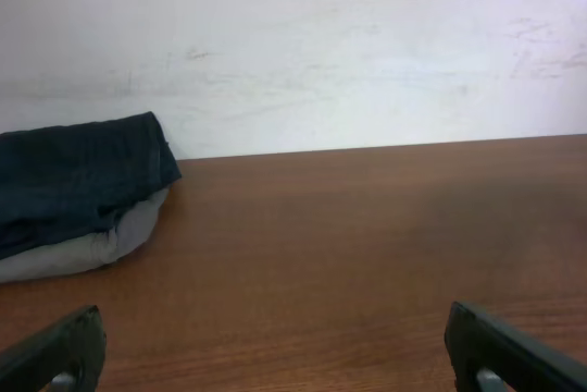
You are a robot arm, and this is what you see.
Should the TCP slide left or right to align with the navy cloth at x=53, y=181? Left
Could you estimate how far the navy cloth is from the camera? Approx. 427 mm
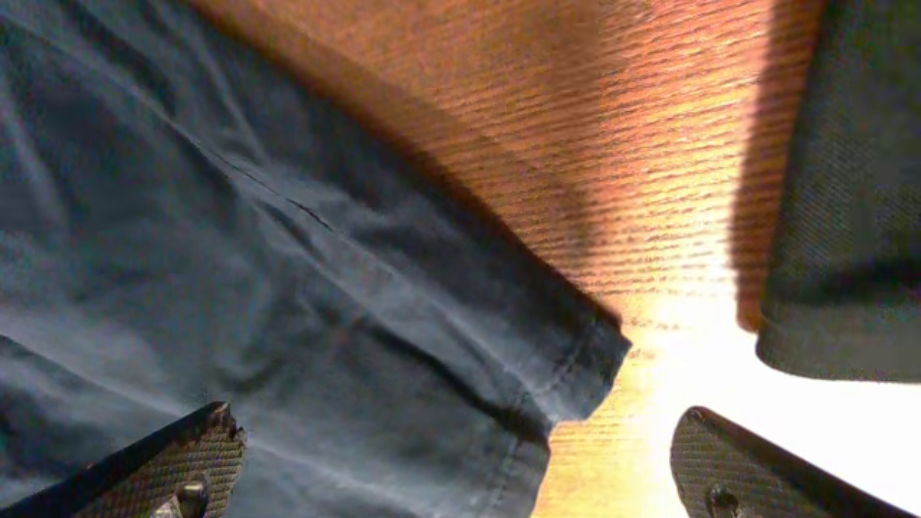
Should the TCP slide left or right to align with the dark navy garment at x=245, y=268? Left
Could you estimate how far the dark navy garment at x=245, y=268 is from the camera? Approx. 144 mm
